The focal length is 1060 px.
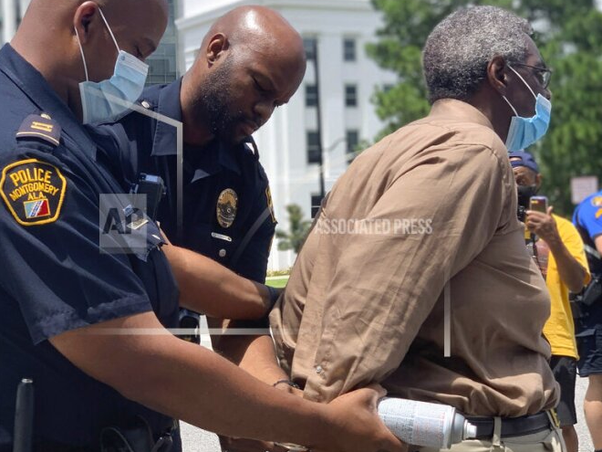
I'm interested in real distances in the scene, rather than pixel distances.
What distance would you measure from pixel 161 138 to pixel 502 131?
0.86m

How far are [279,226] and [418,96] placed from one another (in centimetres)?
2654

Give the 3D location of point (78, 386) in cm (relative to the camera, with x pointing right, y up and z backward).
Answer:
(-41, -30, -196)

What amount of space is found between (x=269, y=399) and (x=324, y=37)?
43571 mm

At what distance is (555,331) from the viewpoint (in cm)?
526

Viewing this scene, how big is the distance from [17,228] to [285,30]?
4.05 feet

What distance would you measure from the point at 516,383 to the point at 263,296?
665mm

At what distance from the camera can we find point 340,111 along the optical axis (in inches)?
1898

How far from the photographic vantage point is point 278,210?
127 inches

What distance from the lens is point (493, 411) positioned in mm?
2315

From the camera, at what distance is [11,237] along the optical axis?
1.74 metres

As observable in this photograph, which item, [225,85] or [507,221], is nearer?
[507,221]

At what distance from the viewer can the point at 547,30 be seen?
102ft

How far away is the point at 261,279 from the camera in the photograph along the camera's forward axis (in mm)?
2799

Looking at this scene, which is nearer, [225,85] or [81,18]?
[81,18]

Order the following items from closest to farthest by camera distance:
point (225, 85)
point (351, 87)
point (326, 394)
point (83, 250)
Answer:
1. point (83, 250)
2. point (326, 394)
3. point (225, 85)
4. point (351, 87)

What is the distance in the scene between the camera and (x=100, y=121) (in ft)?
7.21

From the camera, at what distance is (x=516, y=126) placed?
2.68m

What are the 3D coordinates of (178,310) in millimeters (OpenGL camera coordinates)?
(-256, -175, -2210)

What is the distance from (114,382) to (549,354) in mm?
1143

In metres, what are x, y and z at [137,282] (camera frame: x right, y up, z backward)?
(-0.29, -0.10, -1.88)

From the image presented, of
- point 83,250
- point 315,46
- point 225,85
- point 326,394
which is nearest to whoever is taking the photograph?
point 83,250

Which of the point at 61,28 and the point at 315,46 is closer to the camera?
the point at 61,28
